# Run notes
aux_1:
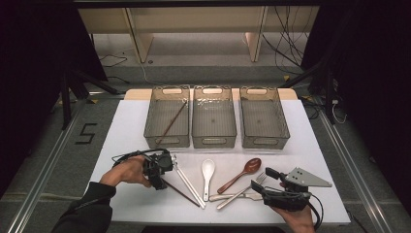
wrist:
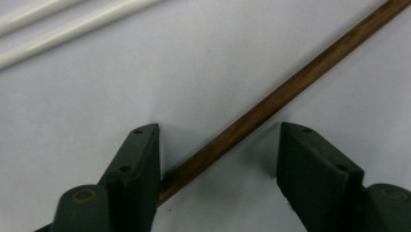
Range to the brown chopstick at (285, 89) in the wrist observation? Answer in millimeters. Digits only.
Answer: 103
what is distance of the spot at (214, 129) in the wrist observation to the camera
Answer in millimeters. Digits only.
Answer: 106
